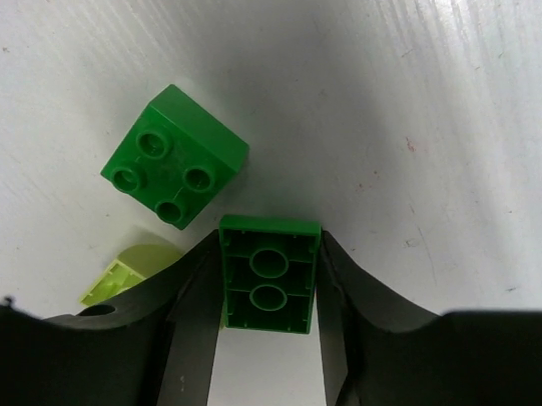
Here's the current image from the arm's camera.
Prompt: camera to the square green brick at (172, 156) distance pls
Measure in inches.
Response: 5 inches

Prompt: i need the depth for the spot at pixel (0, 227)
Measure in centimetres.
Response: 17 centimetres

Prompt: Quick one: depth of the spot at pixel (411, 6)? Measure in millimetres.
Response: 102 millimetres

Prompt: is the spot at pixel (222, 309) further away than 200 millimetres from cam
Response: No

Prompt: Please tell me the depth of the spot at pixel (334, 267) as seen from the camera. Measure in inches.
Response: 4 inches

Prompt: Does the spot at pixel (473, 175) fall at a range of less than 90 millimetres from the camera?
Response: No

